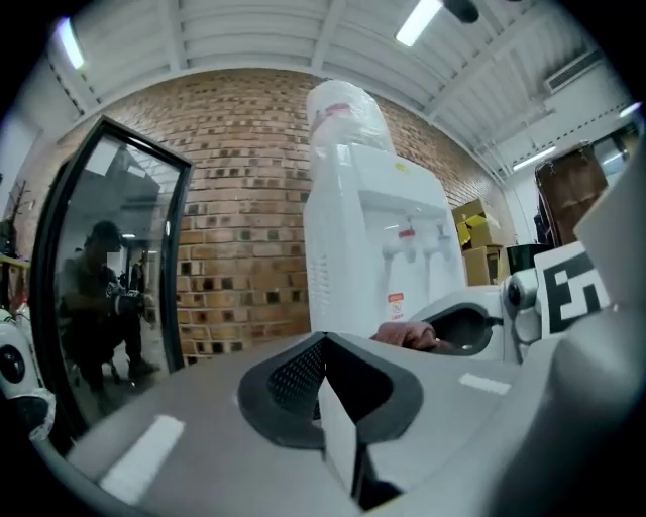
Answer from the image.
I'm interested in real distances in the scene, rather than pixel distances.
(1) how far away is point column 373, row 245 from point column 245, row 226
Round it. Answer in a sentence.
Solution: Measured point to point, point column 245, row 226 and point column 373, row 245 are 50 cm apart.
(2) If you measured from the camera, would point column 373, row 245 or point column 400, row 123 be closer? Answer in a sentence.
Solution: Weighing point column 373, row 245 against point column 400, row 123 for camera distance, the nearer is point column 373, row 245.
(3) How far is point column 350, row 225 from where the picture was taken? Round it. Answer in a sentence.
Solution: From the lens, point column 350, row 225 is about 20 cm away.
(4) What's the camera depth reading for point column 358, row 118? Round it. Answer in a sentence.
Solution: From where the picture was taken, point column 358, row 118 is about 30 cm away.
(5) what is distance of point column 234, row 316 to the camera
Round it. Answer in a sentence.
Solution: Looking through the camera, point column 234, row 316 is about 49 cm away.
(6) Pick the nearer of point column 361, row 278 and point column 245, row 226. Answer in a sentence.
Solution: From the camera's viewpoint, the closer of point column 361, row 278 and point column 245, row 226 is point column 361, row 278.
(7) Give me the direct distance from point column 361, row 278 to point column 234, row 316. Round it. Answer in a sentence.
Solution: Measured point to point, point column 361, row 278 and point column 234, row 316 are 51 cm apart.
